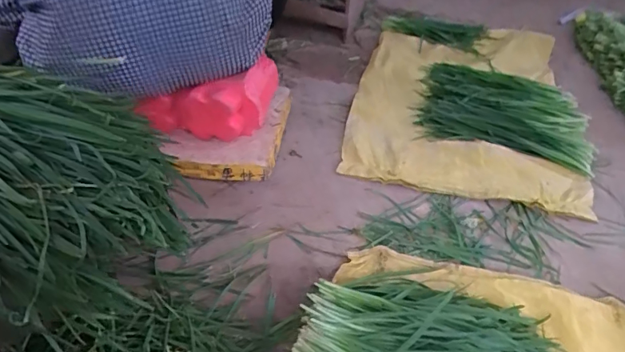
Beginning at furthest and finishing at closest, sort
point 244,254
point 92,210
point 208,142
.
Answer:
point 208,142
point 244,254
point 92,210

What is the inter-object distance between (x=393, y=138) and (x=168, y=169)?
0.635 meters

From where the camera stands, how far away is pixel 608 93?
4.524ft

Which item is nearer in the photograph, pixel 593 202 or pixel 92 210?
pixel 92 210

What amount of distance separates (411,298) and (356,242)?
0.175 metres

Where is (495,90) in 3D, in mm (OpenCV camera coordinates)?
(499, -231, 1268)

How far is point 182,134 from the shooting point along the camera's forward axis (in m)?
0.957

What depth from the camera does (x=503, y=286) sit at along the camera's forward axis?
0.808 m

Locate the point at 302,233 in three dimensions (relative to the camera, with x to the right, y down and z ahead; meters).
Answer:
(-0.019, 0.108, 0.882)

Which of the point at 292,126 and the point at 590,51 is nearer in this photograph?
the point at 292,126

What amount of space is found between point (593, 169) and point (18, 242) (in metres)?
1.133

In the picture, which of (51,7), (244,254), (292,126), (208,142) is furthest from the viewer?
(292,126)

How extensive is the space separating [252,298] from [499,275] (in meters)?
0.439

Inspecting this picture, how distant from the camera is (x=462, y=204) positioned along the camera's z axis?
976 millimetres

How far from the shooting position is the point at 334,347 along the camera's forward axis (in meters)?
0.599

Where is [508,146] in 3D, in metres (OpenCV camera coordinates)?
(0.470, -0.072, 1.116)

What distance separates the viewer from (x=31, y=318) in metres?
0.490

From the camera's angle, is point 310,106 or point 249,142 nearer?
point 249,142

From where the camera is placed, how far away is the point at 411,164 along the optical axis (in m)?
1.063

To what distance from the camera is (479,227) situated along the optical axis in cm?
92.1

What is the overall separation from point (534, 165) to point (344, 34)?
808mm

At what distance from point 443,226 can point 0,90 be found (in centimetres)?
76.4

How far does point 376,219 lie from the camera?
92.8cm
